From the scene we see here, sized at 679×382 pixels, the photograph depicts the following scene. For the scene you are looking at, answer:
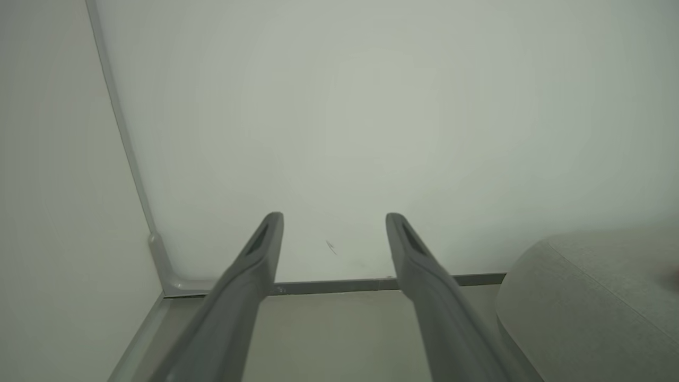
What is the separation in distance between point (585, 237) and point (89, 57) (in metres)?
1.109

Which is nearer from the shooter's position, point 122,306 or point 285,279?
point 122,306

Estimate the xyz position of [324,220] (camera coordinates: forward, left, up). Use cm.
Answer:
(76.3, 4.1, -10.6)

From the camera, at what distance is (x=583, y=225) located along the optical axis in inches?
32.99

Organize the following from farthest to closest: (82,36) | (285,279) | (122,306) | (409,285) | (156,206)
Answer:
(285,279) > (156,206) > (122,306) > (82,36) > (409,285)

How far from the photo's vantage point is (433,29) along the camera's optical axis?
58.4cm

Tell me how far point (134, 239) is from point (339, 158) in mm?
551

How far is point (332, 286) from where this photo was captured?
2.795 ft

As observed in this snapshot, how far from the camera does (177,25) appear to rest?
1.824ft

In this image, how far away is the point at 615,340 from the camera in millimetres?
370

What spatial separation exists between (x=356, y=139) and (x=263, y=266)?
0.618 meters

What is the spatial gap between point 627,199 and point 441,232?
64.1 centimetres

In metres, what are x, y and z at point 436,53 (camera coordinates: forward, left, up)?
(0.605, -0.231, 0.307)

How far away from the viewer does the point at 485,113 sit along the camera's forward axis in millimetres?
668

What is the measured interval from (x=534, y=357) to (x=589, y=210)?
576 millimetres

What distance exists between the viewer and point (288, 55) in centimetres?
59.2

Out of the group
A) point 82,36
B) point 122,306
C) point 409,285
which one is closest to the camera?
point 409,285

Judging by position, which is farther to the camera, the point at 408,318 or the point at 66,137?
the point at 408,318

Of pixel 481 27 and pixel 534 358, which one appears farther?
pixel 481 27

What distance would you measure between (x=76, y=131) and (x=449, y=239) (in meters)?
0.964

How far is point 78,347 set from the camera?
45.1 cm

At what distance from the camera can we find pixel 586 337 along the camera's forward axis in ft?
1.353

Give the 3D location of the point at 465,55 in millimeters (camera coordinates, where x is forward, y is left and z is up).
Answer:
(610, -302, 306)
